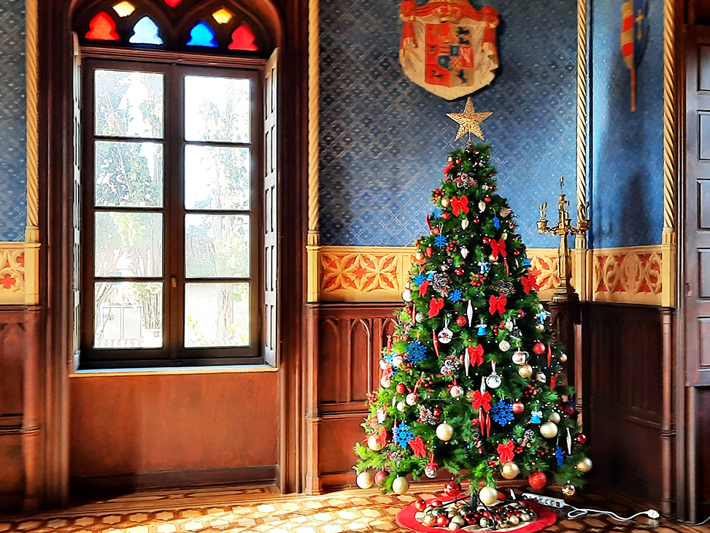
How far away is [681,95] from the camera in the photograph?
503 centimetres

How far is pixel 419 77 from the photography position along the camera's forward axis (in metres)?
5.96

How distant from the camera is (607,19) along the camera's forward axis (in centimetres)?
589

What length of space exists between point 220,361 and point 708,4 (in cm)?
396

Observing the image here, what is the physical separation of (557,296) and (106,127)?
130 inches

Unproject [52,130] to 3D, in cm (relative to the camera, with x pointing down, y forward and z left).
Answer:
(-85, 562, 189)

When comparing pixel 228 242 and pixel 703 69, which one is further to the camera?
pixel 228 242

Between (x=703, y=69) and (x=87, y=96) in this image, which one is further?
(x=87, y=96)

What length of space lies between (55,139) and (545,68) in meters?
3.33

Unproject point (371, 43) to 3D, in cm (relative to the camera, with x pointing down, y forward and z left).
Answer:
(-152, 594, -12)

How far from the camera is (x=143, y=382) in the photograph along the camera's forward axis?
5.90 metres

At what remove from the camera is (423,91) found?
6.00 meters

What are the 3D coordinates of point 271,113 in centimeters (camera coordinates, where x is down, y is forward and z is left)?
(-106, 609, 58)

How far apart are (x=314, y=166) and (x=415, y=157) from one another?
0.71 m

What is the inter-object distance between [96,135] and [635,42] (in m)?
3.65

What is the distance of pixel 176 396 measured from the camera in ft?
19.5

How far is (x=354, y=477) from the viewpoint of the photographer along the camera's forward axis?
586cm

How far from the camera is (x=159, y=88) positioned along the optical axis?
619 centimetres

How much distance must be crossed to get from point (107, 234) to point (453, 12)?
2.83 metres

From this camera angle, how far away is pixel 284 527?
4.97 metres
